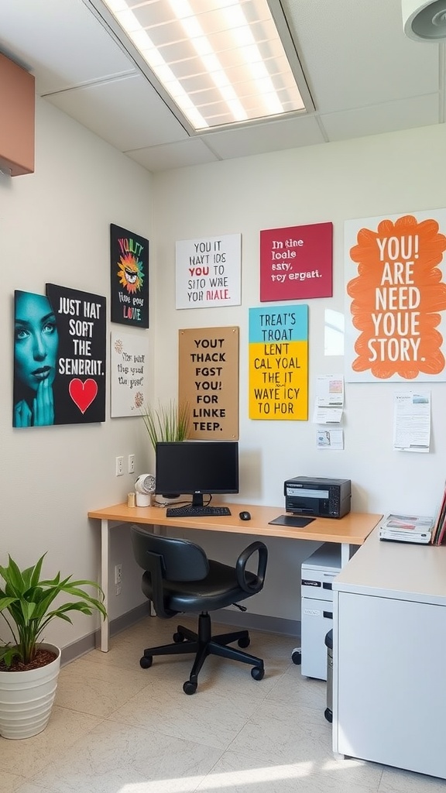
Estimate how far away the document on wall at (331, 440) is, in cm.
327.9
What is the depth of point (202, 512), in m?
3.150
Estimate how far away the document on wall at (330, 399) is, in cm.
327.5
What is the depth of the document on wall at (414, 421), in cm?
307.4
